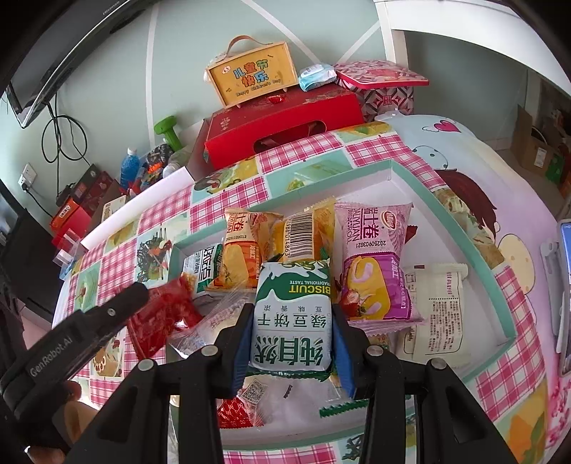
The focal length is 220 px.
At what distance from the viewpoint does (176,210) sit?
321 mm

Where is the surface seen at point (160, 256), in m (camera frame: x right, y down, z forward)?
(-0.193, 0.007, 0.290)

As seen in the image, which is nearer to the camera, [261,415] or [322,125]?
[261,415]

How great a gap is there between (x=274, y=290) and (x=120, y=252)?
0.376 metres

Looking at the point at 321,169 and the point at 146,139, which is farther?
the point at 146,139

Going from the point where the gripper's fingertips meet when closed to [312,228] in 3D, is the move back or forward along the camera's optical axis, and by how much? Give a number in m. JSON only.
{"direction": "forward", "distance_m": 0.038}

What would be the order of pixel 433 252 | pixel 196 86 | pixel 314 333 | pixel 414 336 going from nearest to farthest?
pixel 314 333, pixel 414 336, pixel 433 252, pixel 196 86

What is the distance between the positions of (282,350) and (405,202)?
20.8cm

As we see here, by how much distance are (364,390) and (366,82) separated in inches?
19.20

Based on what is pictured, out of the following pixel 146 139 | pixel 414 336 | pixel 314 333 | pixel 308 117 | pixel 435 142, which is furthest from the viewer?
pixel 146 139

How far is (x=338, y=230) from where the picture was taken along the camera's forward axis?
156mm

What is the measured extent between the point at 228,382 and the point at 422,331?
0.136 metres

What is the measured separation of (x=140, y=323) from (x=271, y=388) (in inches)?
4.70

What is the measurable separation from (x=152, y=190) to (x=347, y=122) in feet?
1.387

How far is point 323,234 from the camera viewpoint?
0.539 feet

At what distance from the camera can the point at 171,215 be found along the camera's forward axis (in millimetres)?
320

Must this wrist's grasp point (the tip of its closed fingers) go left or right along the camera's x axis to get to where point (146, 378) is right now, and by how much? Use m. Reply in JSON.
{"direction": "left", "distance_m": 0.051}

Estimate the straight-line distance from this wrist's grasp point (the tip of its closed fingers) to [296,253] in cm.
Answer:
4.7

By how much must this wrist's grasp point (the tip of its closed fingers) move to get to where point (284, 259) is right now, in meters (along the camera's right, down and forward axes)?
(-0.005, -0.031, 0.031)

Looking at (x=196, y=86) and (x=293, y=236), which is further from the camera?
(x=196, y=86)

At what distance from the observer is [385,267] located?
0.121 m

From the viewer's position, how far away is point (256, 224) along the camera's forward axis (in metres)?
0.203

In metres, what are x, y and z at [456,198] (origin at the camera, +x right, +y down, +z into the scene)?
(0.193, -0.061, 0.194)

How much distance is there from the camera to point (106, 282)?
30.3 centimetres

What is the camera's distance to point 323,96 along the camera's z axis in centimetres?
37.1

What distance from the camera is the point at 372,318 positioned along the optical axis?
0.117 m

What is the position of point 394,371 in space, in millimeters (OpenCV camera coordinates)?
(37, 42, 62)
